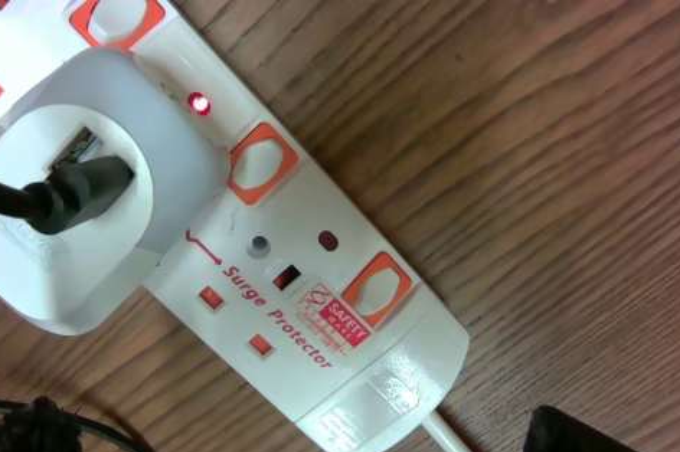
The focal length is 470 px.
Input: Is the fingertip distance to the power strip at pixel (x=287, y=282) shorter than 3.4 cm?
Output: No.
